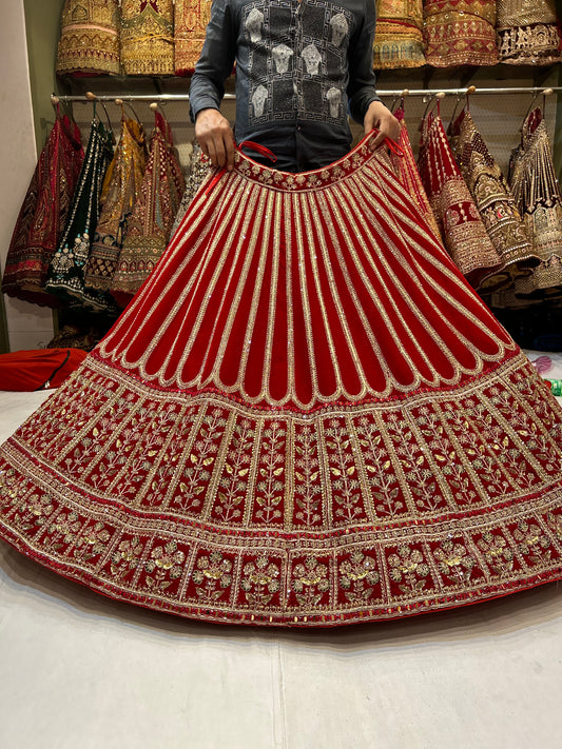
**Question:** Is the metal hanging rail nearer to the point the photo was taken from than the skirt waistband? Reply YES or NO.
**Answer:** NO.

**Question:** Looking at this photo, what's the depth of the hanging garment at pixel (151, 215), in m?
**Answer:** Depth: 3.34 metres.

**Question:** Measure how far the patterned fabric on rack at pixel (81, 223) and the maroon embroidered outfit at pixel (454, 205) are from each other. [m]
**Answer:** Roughly 1.96 metres in a straight line.

